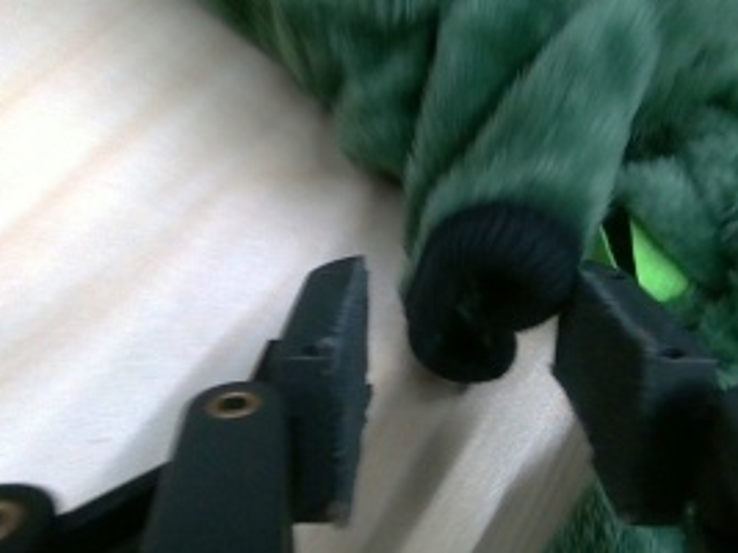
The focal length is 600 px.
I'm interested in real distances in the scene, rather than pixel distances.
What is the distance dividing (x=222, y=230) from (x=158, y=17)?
71 mm

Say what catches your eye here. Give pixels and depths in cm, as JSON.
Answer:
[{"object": "black cuff", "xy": [476, 302], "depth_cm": 9.7}]

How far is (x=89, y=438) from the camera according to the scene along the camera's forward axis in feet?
0.420

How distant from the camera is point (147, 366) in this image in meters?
0.135

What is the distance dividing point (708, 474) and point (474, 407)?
0.068 meters

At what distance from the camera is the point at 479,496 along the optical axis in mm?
128

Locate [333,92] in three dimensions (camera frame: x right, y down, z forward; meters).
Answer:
(-0.009, -0.046, 0.150)

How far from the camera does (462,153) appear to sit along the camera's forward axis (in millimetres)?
104

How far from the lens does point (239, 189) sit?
15.3cm

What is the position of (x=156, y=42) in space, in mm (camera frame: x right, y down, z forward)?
(-58, -65, 169)

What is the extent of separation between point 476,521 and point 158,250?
94 mm

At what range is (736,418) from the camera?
64mm

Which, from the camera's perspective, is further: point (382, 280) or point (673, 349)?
point (382, 280)

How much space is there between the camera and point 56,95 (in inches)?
6.31

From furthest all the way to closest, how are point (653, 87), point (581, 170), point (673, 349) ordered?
point (653, 87) → point (581, 170) → point (673, 349)

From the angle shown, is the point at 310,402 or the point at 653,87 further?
the point at 653,87

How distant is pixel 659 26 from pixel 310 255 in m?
0.092

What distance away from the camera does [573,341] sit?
94 mm
